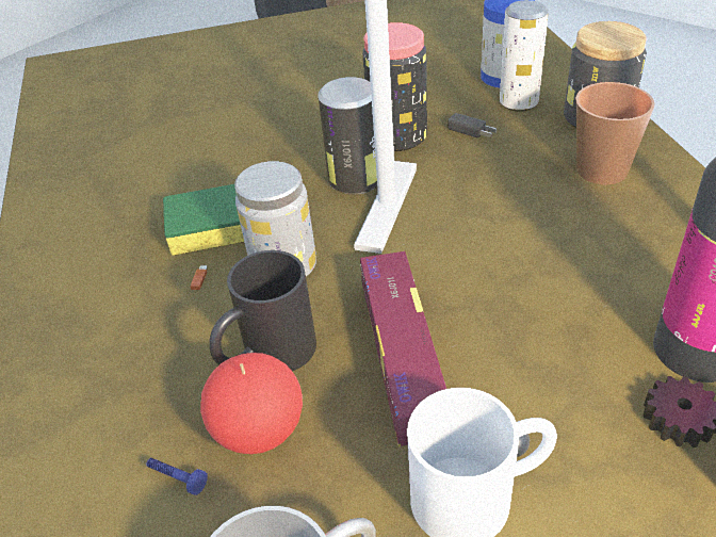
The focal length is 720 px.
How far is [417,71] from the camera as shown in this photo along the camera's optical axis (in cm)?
85.2

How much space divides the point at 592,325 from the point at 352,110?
336mm

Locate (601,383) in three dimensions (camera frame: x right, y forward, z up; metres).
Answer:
(0.214, 0.631, -0.101)

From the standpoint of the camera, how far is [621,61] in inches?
33.48

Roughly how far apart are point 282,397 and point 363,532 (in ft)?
0.42

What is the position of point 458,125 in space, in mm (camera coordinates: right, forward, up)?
(130, 933, 185)

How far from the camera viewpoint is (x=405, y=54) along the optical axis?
83.3cm

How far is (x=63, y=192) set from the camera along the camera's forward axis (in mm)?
907

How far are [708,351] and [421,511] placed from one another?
0.28m

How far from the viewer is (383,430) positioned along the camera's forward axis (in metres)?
0.61

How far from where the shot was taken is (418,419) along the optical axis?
1.705ft

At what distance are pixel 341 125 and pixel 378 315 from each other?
0.803ft

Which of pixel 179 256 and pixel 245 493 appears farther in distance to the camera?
pixel 179 256

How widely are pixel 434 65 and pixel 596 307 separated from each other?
1.742 ft

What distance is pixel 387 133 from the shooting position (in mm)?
759

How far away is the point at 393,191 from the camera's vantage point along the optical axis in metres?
0.81

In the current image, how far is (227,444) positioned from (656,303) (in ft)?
1.40

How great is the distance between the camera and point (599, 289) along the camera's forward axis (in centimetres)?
71.6

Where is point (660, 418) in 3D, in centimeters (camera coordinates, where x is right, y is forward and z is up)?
(24.5, 58.0, -12.1)
